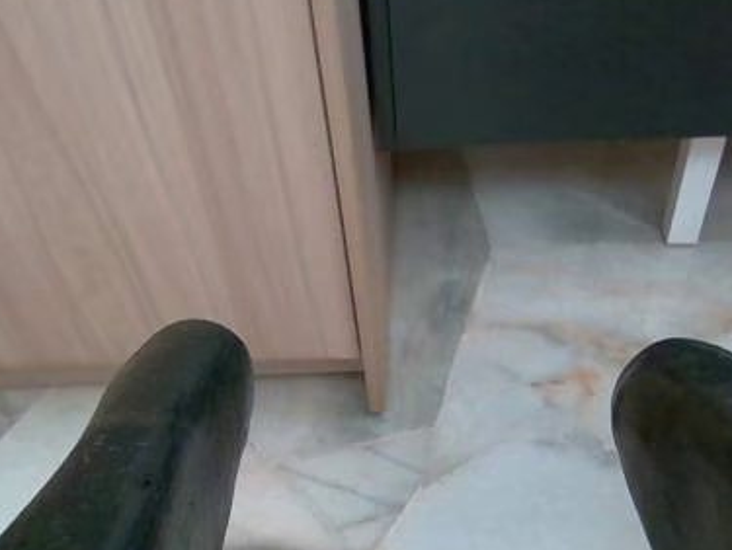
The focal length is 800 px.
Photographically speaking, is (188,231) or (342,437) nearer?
(188,231)

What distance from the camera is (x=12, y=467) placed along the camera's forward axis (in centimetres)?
81.5

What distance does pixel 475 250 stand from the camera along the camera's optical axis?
1.01 meters

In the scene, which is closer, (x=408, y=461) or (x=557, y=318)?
(x=408, y=461)

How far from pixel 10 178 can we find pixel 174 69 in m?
0.18

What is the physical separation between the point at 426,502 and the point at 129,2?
0.50 meters

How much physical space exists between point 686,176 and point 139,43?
634 millimetres

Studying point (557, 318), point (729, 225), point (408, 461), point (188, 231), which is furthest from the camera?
point (729, 225)

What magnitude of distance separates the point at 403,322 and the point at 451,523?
0.882 feet

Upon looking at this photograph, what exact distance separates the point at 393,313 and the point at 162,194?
371 mm

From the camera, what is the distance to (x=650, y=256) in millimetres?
974

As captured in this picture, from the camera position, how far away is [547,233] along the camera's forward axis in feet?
3.35

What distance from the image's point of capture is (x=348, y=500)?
2.487ft

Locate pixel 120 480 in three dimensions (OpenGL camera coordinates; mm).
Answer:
(-21, -18, -66)

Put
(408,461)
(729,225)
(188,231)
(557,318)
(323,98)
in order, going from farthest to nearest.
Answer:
(729,225)
(557,318)
(408,461)
(188,231)
(323,98)

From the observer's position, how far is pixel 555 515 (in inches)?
28.57

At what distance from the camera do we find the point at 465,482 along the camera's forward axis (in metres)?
0.76

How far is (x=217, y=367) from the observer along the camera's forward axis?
94mm

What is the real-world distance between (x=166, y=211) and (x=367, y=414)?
31.4cm

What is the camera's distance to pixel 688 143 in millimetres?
887

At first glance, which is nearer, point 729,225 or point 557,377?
point 557,377

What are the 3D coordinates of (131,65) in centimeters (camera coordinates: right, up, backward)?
(-16.4, 14.5, -56.6)

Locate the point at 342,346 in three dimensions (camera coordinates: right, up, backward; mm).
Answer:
(-23, -69, -760)
